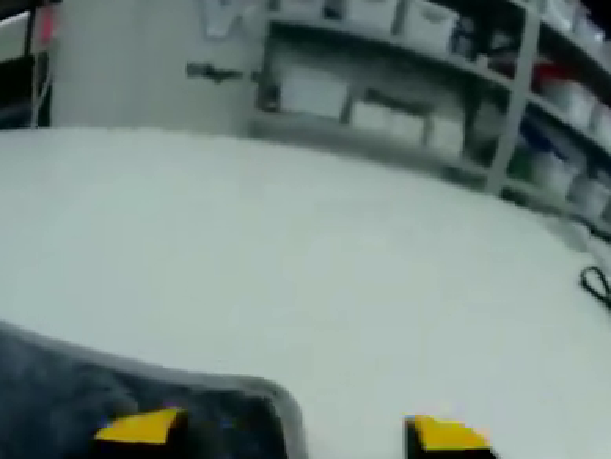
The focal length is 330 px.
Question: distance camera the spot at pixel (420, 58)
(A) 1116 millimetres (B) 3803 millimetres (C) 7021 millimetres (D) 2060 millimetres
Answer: (D) 2060 millimetres

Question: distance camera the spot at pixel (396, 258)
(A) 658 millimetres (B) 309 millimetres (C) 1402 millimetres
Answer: (B) 309 millimetres

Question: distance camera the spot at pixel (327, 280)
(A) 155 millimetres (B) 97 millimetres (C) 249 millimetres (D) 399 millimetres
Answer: (C) 249 millimetres

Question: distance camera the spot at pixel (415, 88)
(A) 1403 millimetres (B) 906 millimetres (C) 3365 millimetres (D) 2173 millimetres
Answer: (D) 2173 millimetres

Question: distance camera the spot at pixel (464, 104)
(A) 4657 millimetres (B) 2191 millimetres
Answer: (B) 2191 millimetres

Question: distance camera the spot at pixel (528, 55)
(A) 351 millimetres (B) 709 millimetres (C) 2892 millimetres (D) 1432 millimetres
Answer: (D) 1432 millimetres

